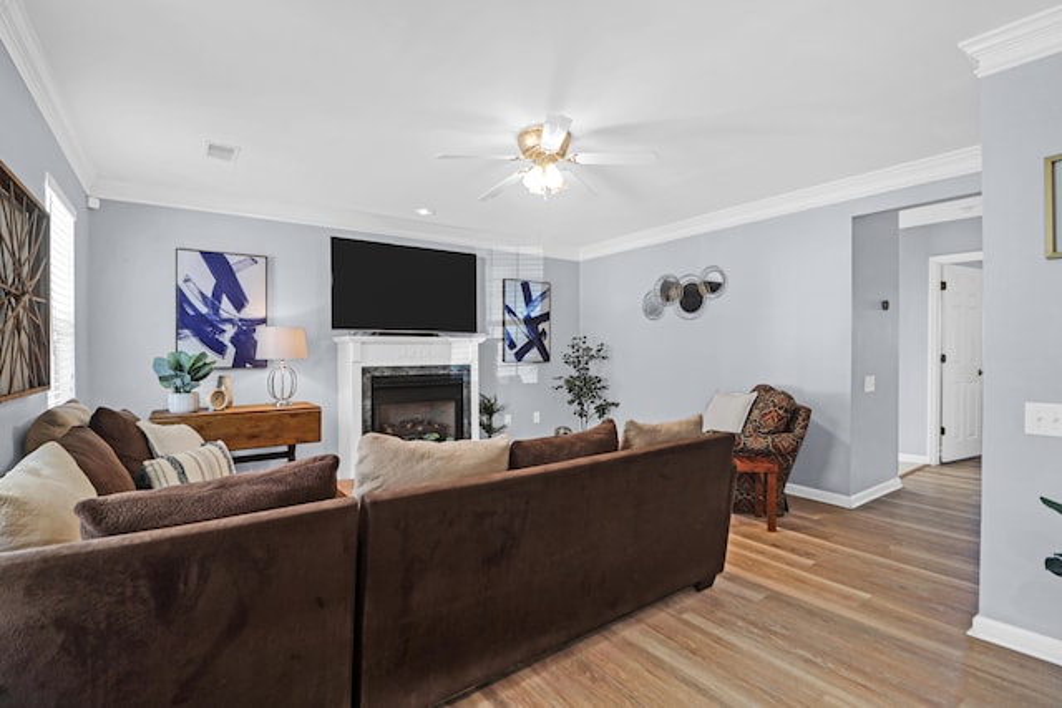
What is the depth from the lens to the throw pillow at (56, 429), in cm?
208.8
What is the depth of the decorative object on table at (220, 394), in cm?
374.3
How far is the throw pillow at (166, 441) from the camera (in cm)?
246.7
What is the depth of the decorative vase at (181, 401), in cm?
356.1
